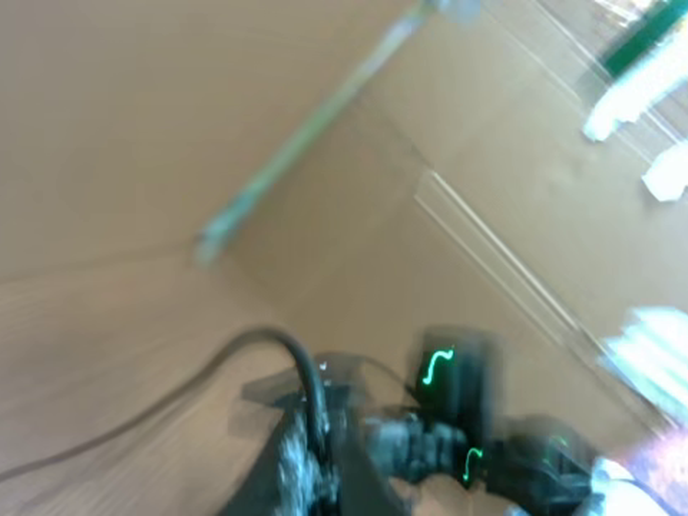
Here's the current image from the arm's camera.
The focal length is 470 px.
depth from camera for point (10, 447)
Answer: Maybe 458mm.
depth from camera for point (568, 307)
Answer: Maybe 854mm.
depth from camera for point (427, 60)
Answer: Maybe 861mm.
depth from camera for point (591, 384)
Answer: Maybe 862mm.
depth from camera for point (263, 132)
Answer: Maybe 795mm.
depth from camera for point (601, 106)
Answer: Maybe 794mm.
